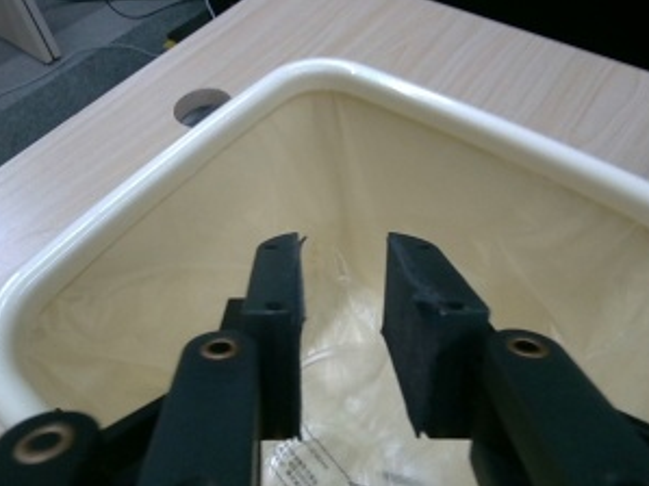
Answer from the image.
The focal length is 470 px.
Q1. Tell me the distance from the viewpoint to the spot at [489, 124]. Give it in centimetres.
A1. Close to 16.0 cm.

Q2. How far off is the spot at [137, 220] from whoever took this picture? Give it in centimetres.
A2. Depth: 14.3 cm.

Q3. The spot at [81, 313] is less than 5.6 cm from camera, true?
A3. No.

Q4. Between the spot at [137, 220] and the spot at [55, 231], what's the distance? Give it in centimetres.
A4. Looks like 21.6 cm.

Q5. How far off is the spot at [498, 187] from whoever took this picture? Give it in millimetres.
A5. Somewhere near 173 mm.

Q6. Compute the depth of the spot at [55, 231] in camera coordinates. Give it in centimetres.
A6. Roughly 31.8 cm.

